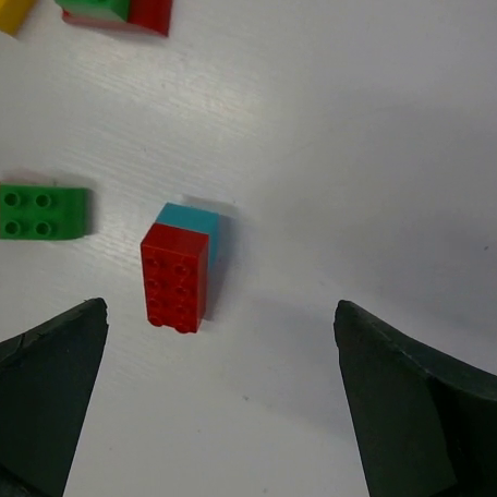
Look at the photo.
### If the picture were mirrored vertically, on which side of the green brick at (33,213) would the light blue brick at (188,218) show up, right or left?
right

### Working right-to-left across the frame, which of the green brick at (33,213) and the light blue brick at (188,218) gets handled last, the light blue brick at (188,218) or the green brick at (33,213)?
the green brick

